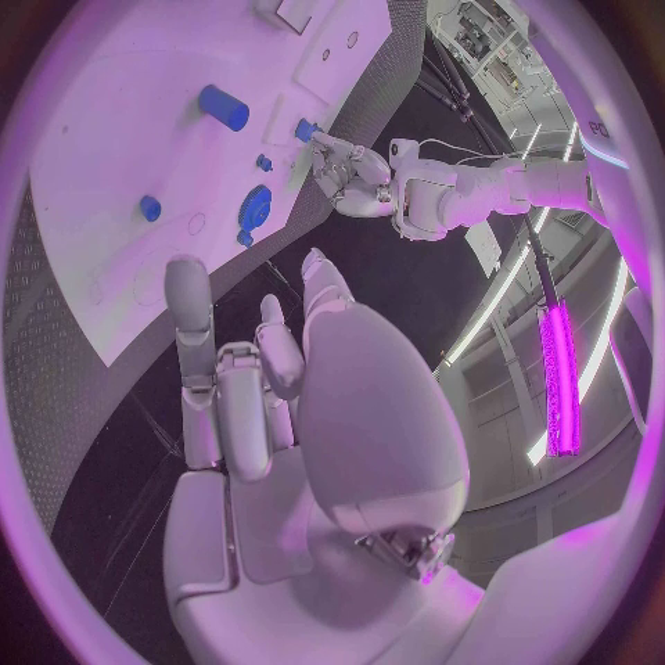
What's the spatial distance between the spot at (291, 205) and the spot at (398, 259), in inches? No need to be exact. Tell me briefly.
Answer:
Around 31 in.
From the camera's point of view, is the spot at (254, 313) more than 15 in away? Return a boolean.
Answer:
true
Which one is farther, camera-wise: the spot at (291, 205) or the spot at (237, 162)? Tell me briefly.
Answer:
My answer is the spot at (291, 205).
